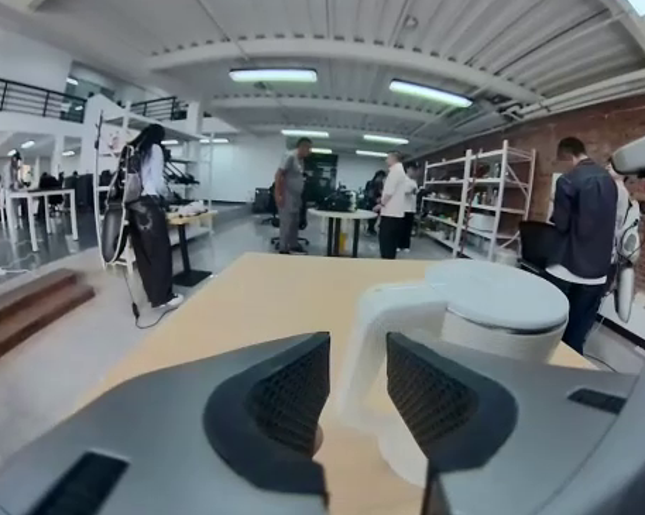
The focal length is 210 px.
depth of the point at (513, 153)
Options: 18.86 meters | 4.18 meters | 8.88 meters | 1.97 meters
1.97 meters
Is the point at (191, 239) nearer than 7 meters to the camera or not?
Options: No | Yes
Yes
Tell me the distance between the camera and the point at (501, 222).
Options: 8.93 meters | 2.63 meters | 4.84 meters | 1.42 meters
2.63 meters
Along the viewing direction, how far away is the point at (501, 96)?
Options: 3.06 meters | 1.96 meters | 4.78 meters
1.96 meters
